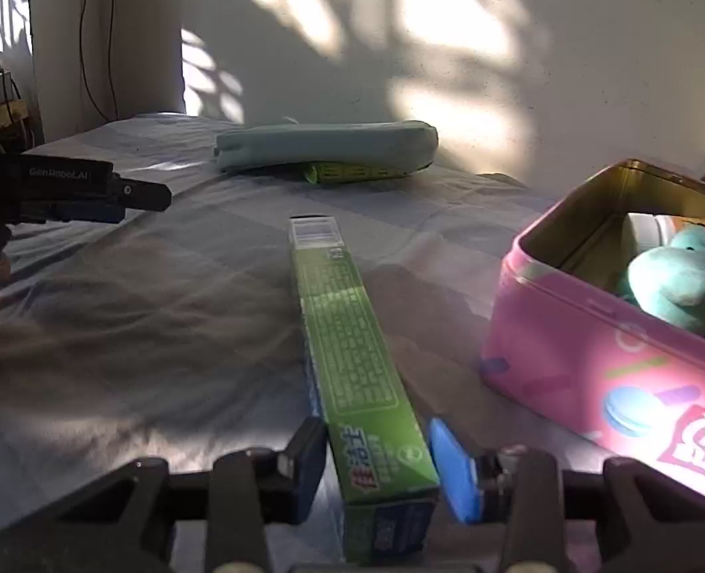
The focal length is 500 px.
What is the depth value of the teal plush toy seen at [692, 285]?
I'd estimate 215 mm.
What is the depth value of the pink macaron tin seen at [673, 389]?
I'd estimate 162 mm.
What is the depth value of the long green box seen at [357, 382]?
I'd estimate 148 mm.
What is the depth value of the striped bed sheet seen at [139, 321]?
I'd estimate 273 mm.
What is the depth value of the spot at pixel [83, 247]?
I'd estimate 350 mm.
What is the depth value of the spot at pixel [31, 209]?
I'd estimate 234 mm.
